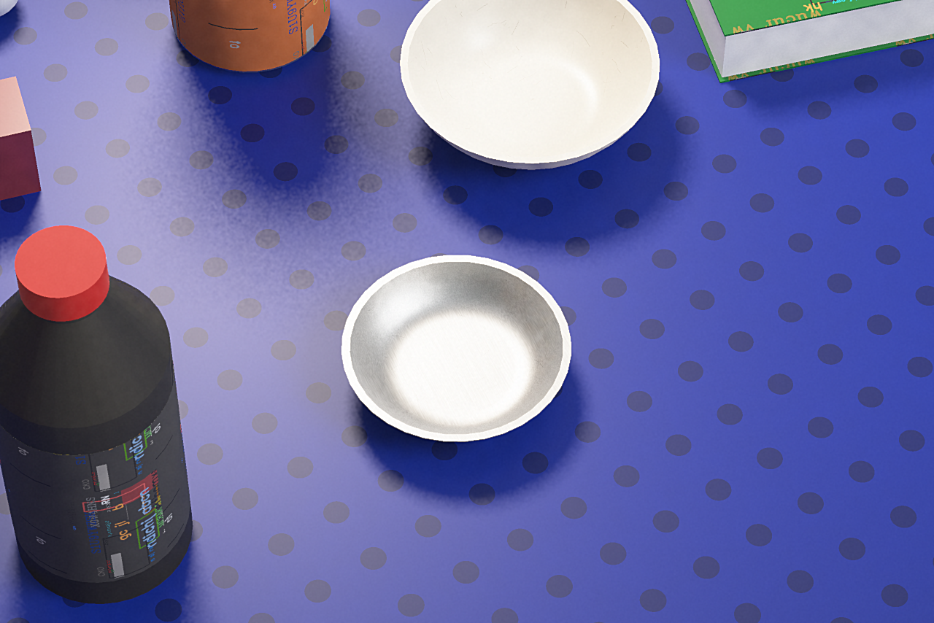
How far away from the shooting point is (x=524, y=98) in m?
1.300

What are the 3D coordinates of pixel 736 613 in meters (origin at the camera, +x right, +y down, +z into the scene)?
(0.098, 0.110, 1.160)

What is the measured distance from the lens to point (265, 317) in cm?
123.9

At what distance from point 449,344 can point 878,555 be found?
183mm

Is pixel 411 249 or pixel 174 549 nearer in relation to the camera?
pixel 174 549

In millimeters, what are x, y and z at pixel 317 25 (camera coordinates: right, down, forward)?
(-61, -117, 1309)

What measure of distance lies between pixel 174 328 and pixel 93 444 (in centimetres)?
16.1

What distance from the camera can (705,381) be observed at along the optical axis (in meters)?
1.221

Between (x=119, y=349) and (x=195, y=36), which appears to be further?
(x=195, y=36)

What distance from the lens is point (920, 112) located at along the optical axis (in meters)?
1.301

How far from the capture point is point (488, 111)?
1296 millimetres

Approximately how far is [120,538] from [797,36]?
0.365 m

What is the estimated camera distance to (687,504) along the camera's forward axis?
3.898 feet

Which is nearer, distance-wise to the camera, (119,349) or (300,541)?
(119,349)

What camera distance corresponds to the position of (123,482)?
1.104 m

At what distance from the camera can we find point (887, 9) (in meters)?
1.304

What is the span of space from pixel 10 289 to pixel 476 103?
0.204 meters
